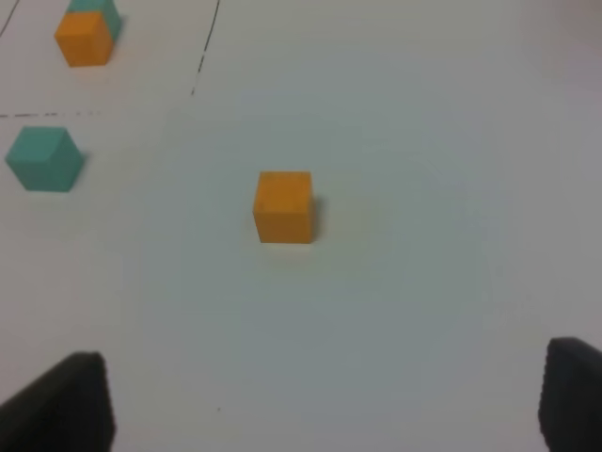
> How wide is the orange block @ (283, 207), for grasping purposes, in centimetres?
Close to 4.3 centimetres.
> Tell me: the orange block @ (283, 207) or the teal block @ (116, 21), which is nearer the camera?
The orange block is nearer.
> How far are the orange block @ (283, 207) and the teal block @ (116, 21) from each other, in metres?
About 0.364 metres apart.
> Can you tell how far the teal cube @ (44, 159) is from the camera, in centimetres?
Somewhere near 47.1 centimetres.
